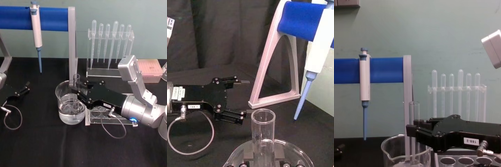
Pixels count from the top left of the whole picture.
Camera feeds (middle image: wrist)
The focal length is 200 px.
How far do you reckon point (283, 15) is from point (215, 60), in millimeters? roughly 422 mm
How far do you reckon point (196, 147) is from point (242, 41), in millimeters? roughly 535 mm
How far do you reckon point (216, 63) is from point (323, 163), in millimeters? roughly 580 mm
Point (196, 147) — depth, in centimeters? roughly 39.0 cm
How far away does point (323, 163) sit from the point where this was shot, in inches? roughly 14.7 in
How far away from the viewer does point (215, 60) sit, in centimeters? roughly 81.3 cm
